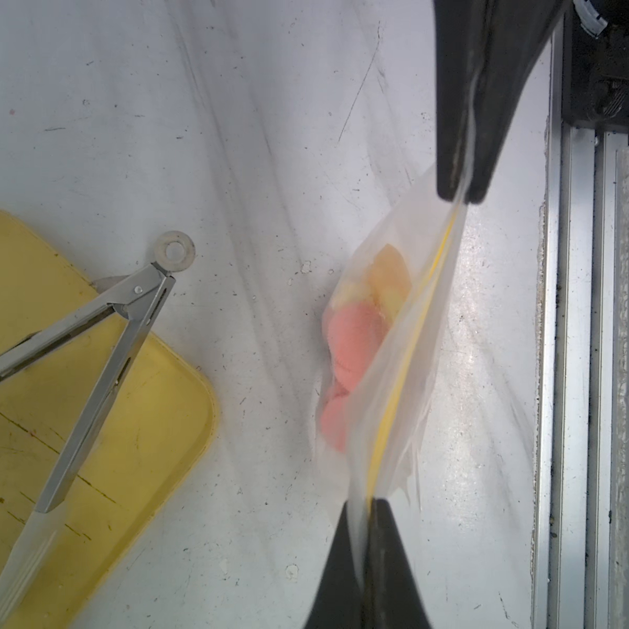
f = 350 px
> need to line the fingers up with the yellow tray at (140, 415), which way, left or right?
left
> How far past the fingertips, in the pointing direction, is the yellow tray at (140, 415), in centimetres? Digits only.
12.1
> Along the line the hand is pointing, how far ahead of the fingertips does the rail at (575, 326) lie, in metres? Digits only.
0.179
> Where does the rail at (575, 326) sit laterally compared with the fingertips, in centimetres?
16.8 right
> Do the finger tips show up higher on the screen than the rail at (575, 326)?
no
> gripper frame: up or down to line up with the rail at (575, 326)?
down
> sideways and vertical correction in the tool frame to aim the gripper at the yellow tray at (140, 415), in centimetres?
14.7 left / 7.6 down
